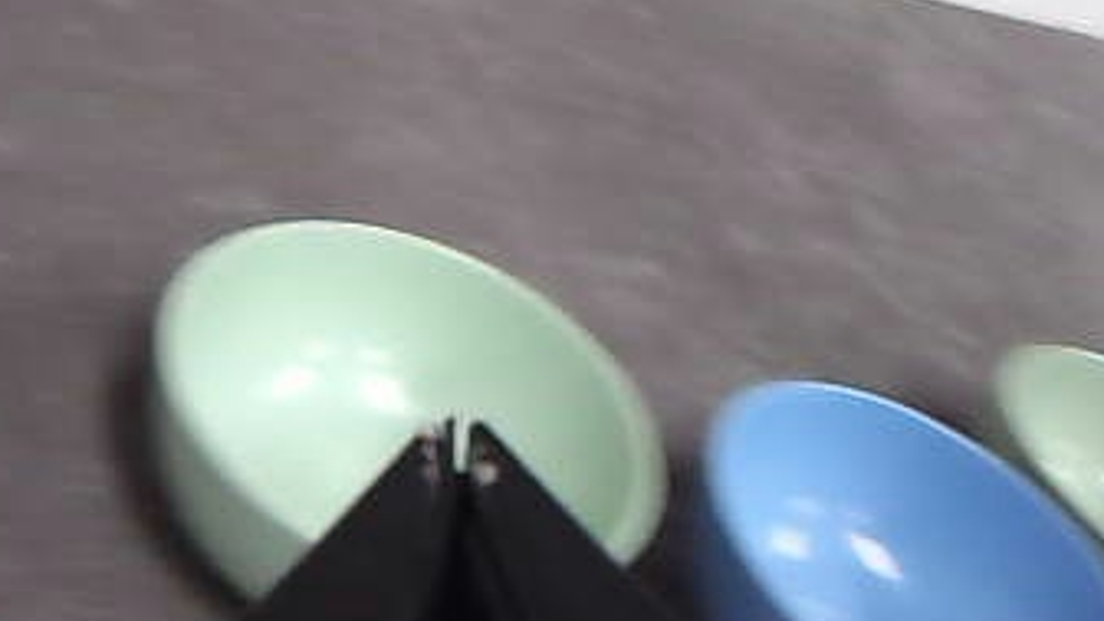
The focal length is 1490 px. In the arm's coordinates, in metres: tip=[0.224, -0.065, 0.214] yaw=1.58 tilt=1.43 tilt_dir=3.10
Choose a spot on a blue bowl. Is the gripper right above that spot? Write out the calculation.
Blue bowl: at (895, 579)
Going straight down, the gripper lands: below the image
Gap right in the image ≈ 0.222 m
Gap up in the image ≈ 0.258 m
Image right, in the arm's axes = (cos(yaw), sin(yaw)) = (cos(1.58), sin(1.58)) = (-0.009, 1.000)
Image up, in the arm's axes = (-sin(yaw), cos(yaw)) = (-1.000, -0.009)
Move = gap right × image right + gap up × image up = 0.222 × (-0.009, 1.000) + 0.258 × (-1.000, -0.009) = (-0.260, 0.220) m
Target = tip + move = (0.224, -0.065) + (-0.260, 0.220) = (-0.036, 0.155) m
Distance to move = √((-0.260)² + 0.220²) = 0.341 m
Lined up (within 0.02 m)? 0.341 ≥ 0.02, so no
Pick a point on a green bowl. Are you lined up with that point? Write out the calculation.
Green bowl: at (310, 336)
Going straight down, the gripper lands: below the image
Gap right in the image ≈ 0.020 m
Gap up in the image ≈ 0.262 m
Image right, in the arm's axes = (cos(yaw), sin(yaw)) = (cos(1.58), sin(1.58)) = (-0.009, 1.000)
Image up, in the arm's axes = (-sin(yaw), cos(yaw)) = (-1.000, -0.009)
Move = gap right × image right + gap up × image up = 0.020 × (-0.009, 1.000) + 0.262 × (-1.000, -0.009) = (-0.262, 0.018) m
Target = tip + move = (0.224, -0.065) + (-0.262, 0.018) = (-0.038, -0.047) m
Distance to move = √((-0.262)² + 0.018²) = 0.263 m
Lined up (within 0.02 m)? 0.263 ≥ 0.02, so no
